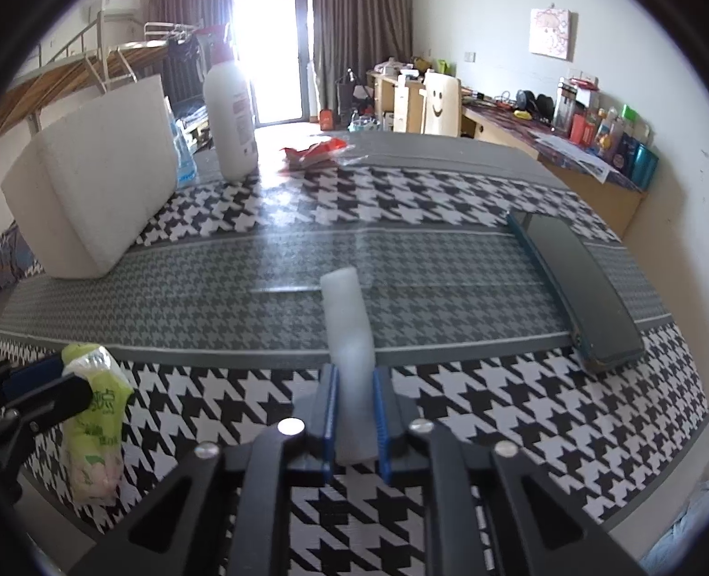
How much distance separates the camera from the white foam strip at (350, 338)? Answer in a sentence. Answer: I'd say 0.135 metres.
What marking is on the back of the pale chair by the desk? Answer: It has a simple smiley face on it.
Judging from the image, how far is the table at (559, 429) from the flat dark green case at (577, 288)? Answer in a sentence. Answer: It's about 0.105 metres.
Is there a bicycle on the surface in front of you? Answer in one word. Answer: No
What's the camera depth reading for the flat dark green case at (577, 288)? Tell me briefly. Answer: Roughly 0.155 metres.
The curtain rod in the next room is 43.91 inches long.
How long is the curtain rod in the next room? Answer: 43.91 inches
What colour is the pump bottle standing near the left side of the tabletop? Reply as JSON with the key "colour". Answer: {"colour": "white"}
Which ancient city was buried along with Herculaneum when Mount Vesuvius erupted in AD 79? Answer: The city of Pompeii was buried in that eruption.
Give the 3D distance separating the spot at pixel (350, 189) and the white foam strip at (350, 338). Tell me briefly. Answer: roughly 0.177 metres
